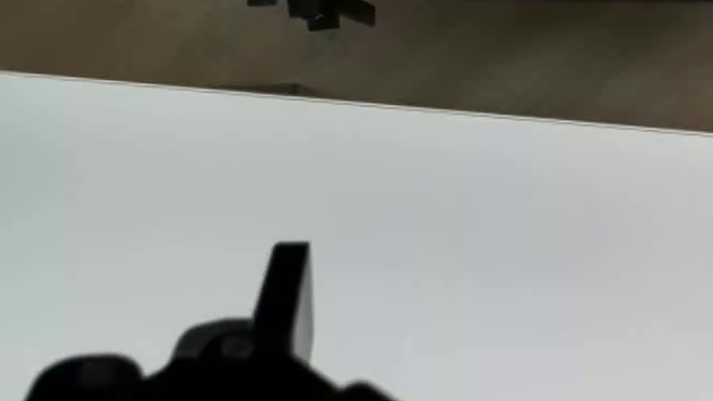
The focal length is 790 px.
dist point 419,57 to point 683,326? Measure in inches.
30.7 inches
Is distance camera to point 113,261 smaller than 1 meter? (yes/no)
yes
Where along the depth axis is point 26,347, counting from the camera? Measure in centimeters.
60.7 centimeters
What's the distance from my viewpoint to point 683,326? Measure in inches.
19.0 inches
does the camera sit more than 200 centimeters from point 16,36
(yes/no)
no
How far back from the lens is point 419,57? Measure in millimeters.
1198 millimeters
